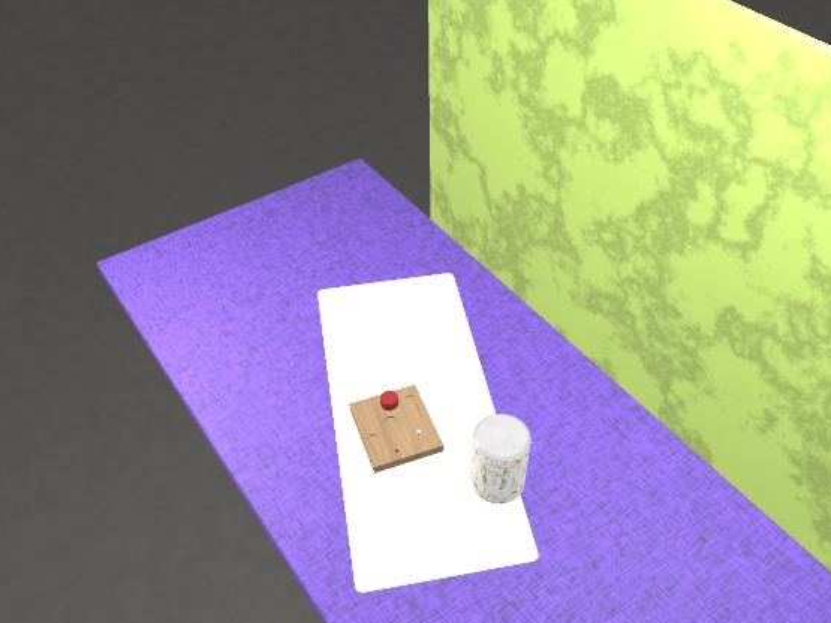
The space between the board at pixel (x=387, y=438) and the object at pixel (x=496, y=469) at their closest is 5.3 cm.
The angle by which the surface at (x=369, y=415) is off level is 0°.
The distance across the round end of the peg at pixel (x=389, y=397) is 2.6 cm.
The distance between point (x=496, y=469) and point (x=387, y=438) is 19.2 cm.
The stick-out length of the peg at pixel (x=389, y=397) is 1.4 cm.
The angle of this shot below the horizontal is 45°.
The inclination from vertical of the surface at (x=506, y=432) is 90°.
